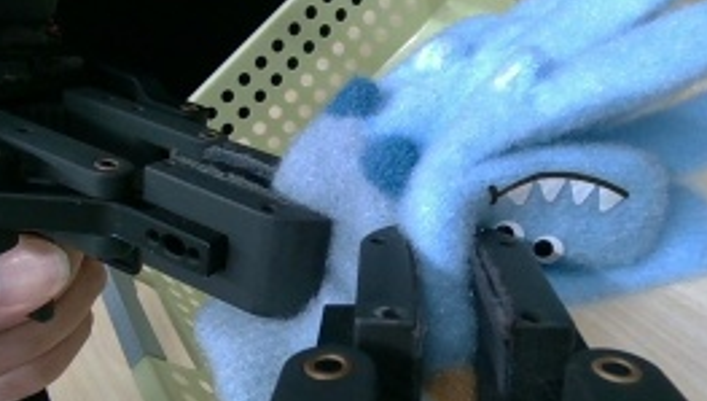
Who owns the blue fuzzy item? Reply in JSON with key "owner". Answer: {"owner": "can't tell from the photo"}
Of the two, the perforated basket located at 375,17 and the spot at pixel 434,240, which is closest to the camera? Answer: Between the perforated basket located at 375,17 and the spot at pixel 434,240, the lens is nearest to the spot at pixel 434,240.
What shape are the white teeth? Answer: Triangular
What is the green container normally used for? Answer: Holding or storing things
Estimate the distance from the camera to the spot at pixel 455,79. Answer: Relative to the camera, the spot at pixel 455,79 sits at a depth of 10.6 centimetres.
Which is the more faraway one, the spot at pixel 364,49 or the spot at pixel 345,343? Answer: Between the spot at pixel 364,49 and the spot at pixel 345,343, the object deeper in the scene is the spot at pixel 364,49.
